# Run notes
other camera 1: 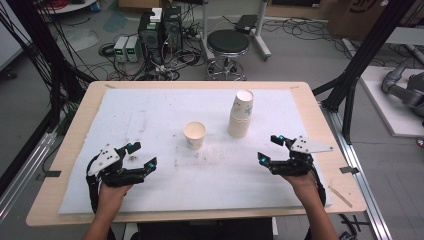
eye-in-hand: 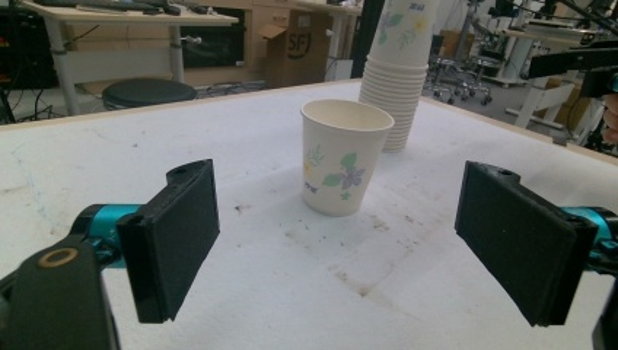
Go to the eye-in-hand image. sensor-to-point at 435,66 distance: 3448 mm.
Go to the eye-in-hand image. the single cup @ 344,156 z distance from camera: 231 mm.
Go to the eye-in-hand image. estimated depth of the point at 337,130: 219 mm.
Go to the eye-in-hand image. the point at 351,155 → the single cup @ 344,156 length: 5 mm.
